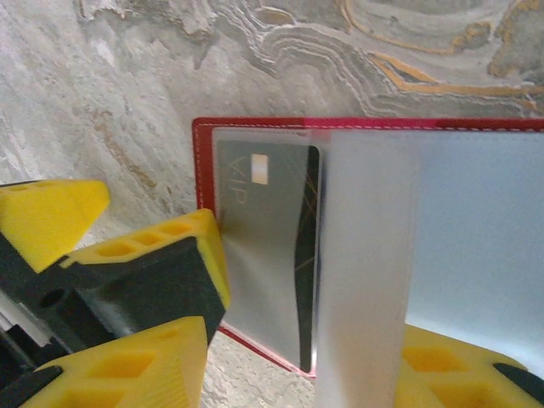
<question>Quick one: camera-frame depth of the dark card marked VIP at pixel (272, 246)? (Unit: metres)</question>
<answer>Looks like 0.125 m.</answer>
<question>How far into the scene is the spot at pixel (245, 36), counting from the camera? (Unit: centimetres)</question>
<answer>Somewhere near 12.8 cm.</answer>
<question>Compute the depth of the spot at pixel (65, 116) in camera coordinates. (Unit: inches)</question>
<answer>8.3 in or so.</answer>
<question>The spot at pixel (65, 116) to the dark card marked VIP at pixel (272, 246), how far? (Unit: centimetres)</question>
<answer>The distance is about 17.4 cm.</answer>
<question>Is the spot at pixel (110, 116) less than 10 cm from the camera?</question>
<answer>No.</answer>
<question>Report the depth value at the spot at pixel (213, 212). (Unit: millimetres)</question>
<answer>Close to 155 mm.</answer>
